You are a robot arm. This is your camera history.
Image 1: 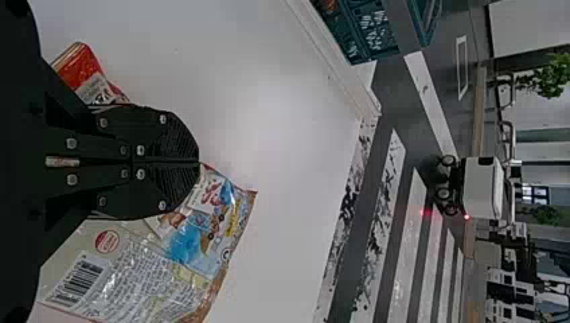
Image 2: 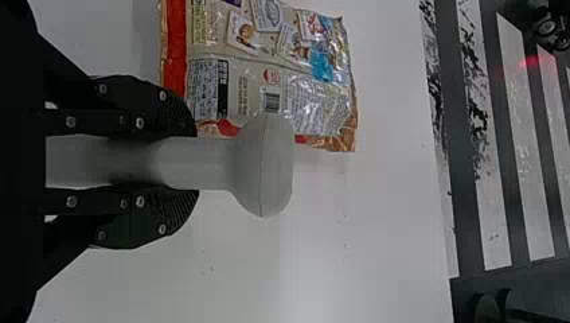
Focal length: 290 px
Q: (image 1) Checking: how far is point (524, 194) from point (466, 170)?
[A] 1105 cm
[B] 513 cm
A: A
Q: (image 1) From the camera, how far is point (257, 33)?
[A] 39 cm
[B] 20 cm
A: A
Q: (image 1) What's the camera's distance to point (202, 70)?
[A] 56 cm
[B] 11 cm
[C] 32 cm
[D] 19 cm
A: C
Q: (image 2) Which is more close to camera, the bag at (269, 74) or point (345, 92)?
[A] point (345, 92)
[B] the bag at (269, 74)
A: B
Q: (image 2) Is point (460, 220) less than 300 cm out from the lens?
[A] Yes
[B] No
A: A
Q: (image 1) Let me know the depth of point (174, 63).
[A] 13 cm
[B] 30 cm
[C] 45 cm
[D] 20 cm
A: B
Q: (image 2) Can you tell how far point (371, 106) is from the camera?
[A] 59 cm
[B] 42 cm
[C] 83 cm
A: B
